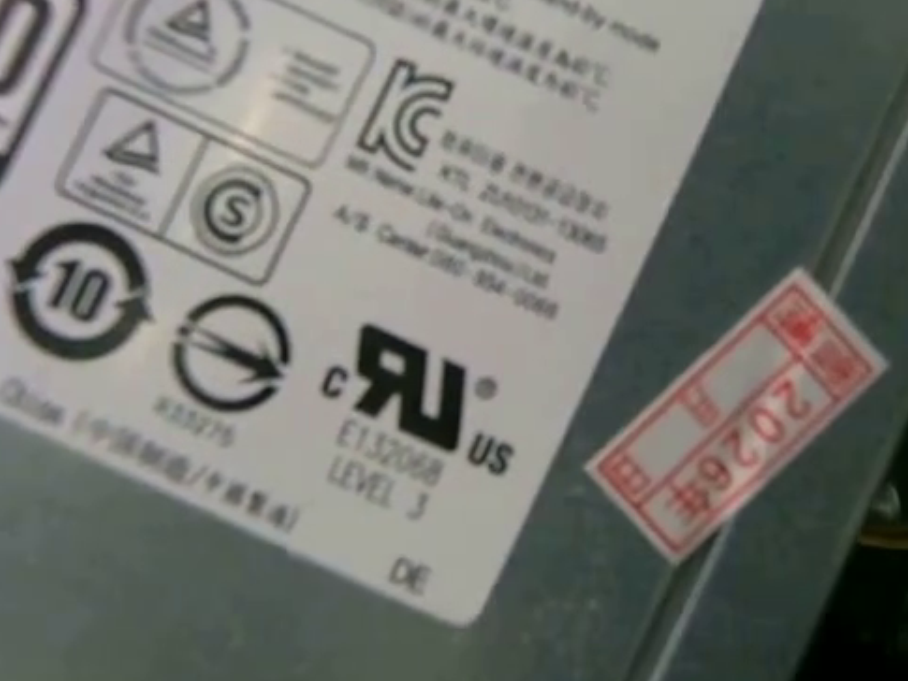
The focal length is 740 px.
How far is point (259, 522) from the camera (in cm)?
3.7
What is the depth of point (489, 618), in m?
0.037
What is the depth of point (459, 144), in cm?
3.8
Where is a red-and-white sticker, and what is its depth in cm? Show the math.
Pixel: (785, 371)
Edge pixels: (631, 516), (844, 317)
Span in pixels = sqrt((844 - 631)^2 + (516 - 317)^2) = 291 px
Actual span: about 1.5 cm
Distance from the camera = focal length * actual span / span in pixels = 740 * 1.5 / 291 = 3.8 cm
